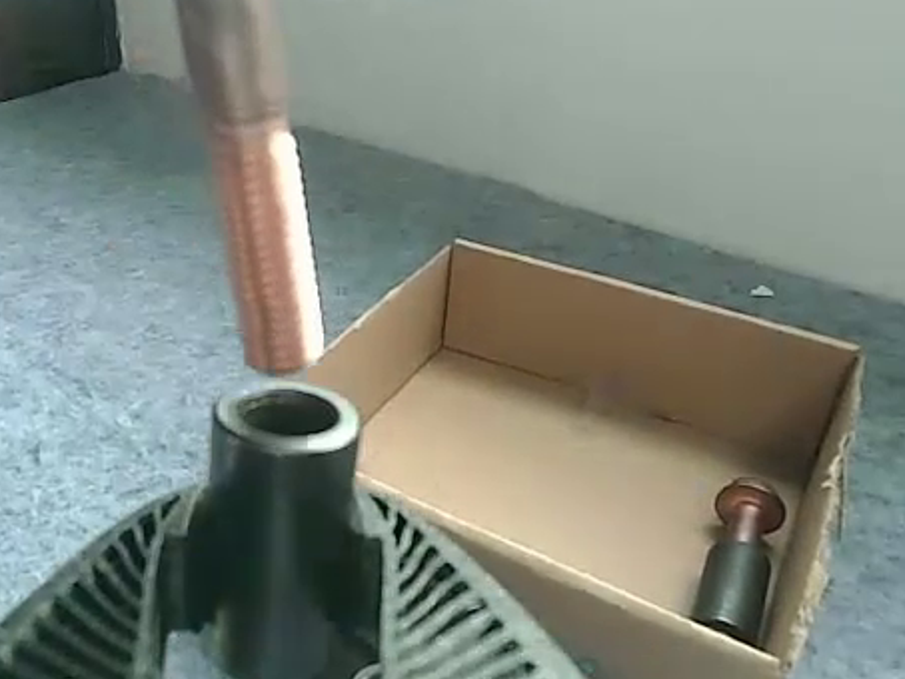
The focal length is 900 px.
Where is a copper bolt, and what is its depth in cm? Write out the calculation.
Pixel: (750, 504)
Edges: (722, 522), (776, 495)
Apparent span = √((776 − 722)² + (522 − 495)²) = 60 px
Actual span ≈ 1.8 cm
Distance from the camera = focal length × actual span / apparent span = 900 × 1.8 / 60 = 27.0 cm
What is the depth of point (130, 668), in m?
0.090
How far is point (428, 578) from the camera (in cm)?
10.2
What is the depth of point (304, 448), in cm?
10.1
